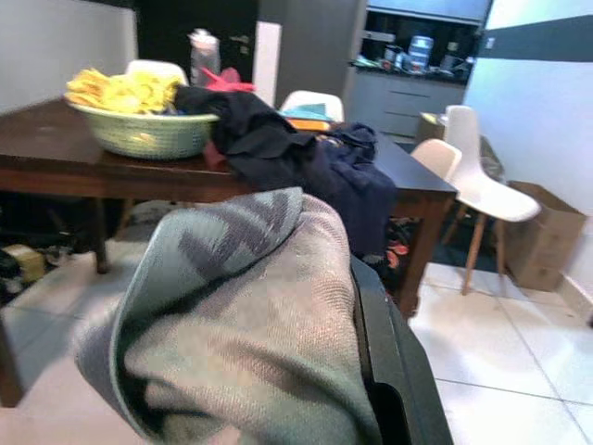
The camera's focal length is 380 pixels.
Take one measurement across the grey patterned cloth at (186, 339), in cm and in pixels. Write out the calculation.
True size ≈ 5.5 cm
Endpoints: (77, 358), (352, 312)
Size in the image = sqrt((352 - 77)^2 + (358 - 312)^2) = 279 px
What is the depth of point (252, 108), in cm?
68.7
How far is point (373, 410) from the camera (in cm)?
6.7
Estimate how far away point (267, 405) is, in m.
0.06
